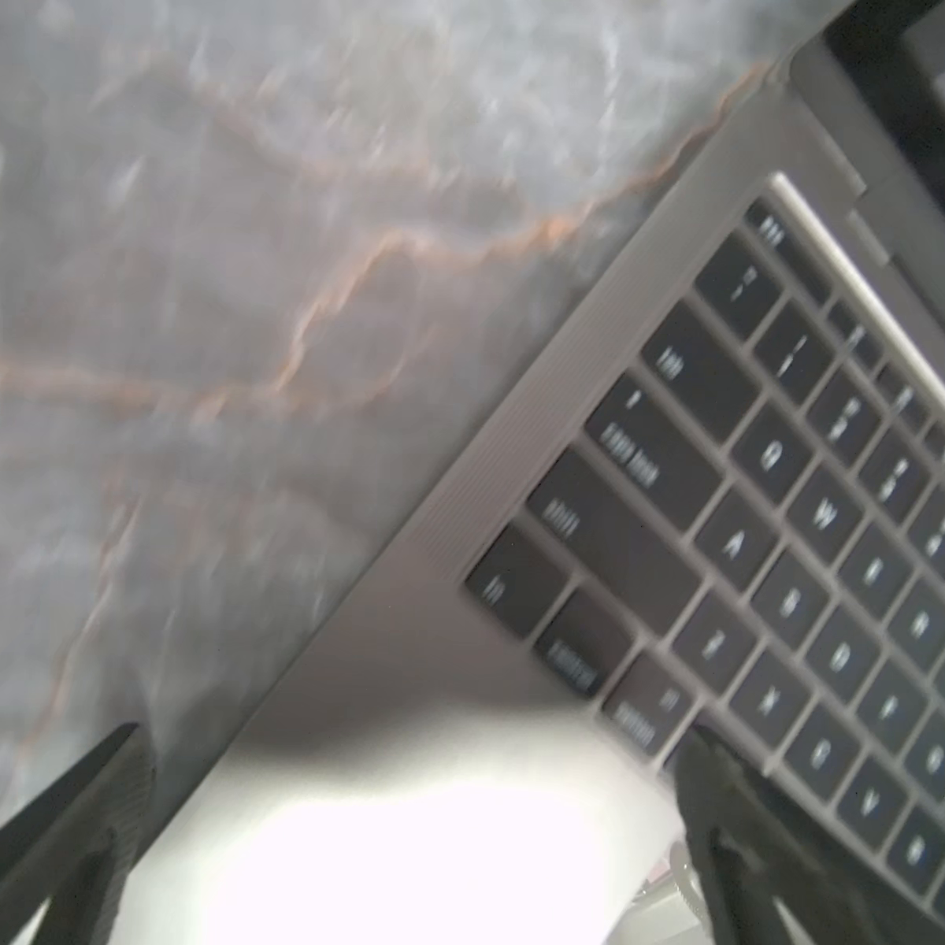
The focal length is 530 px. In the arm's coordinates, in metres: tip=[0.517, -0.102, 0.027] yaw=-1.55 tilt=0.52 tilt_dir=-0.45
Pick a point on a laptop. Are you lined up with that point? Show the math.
Laptop: at (793, 516)
Going straight down, the gripper lands at: (395, 725)
Error right in the image ≈ 0.089 m
Error up in the image ≈ 0.037 m
Image right, in the arm's axes = (cos(yaw), sin(yaw)) = (cos(-1.55), sin(-1.55)) = (0.021, -1.000)
Image up, in the arm's axes = (-sin(yaw), cos(yaw)) = (1.000, 0.021)
Move = error right × image right + error up × image up = 0.089 × (0.021, -1.000) + 0.037 × (1.000, 0.021) = (0.039, -0.088) m
Target = tip + move = (0.517, -0.102) + (0.039, -0.088) = (0.556, -0.190) m
Length of the move = √(0.039² + (-0.088)²) = 0.096 m
Lined up (within 0.02 m)? 0.096 ≥ 0.02, so no
